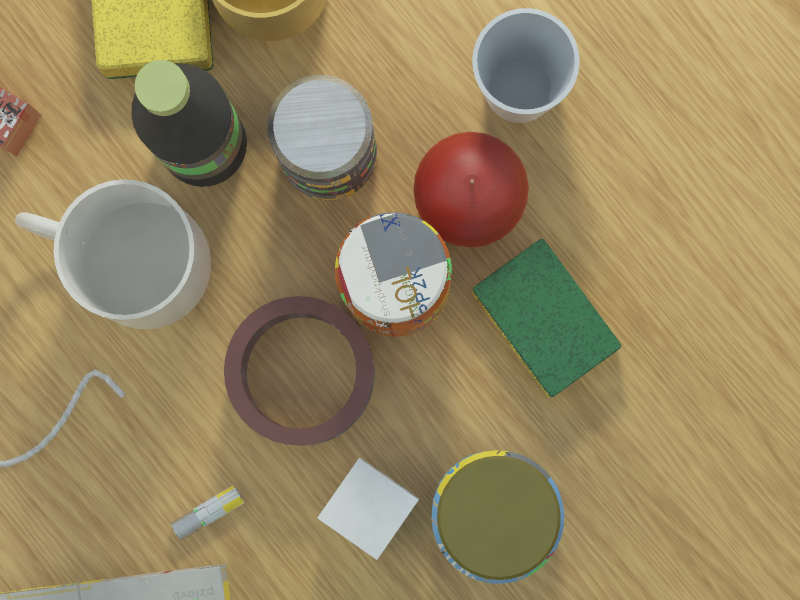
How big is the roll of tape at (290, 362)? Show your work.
Physical size: about 9.9 cm
Opposite edges: (246, 318), (352, 424)
Size in the image = sqrt((352 - 246)^2 + (424 - 318)^2) = 150 px
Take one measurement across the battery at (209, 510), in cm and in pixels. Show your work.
Physical size: about 5.1 cm
Opposite edges: (174, 532), (239, 493)
Size in the image = sqrt((239 - 174)^2 + (532 - 493)^2) = 76 px
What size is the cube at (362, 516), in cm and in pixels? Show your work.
Physical size: about 4.8 cm
Opposite edges: (347, 538), (389, 478)
Size in the image = sqrt((389 - 347)^2 + (538 - 478)^2) = 73 px
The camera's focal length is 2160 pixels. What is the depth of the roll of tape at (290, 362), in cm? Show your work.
Distance = focal length * physical size / size in the image = 2160 * 9.9 / 150 = 142.6 cm
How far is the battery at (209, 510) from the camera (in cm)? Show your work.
Distance = focal length * physical size / size in the image = 2160 * 5.1 / 76 = 144.9 cm
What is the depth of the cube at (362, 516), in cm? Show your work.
Distance = focal length * physical size / size in the image = 2160 * 4.8 / 73 = 142.0 cm
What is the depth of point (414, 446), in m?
1.462
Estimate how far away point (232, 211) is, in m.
1.475
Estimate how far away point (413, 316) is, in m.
1.350
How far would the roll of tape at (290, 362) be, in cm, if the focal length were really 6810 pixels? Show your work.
Distance = focal length * physical size / size in the image = 6810 * 9.9 / 150 = 449.5 cm
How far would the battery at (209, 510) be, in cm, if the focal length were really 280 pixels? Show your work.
Distance = focal length * physical size / size in the image = 280 * 5.1 / 76 = 18.8 cm
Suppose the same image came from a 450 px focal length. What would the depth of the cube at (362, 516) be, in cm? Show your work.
Distance = focal length * physical size / size in the image = 450 * 4.8 / 73 = 29.6 cm
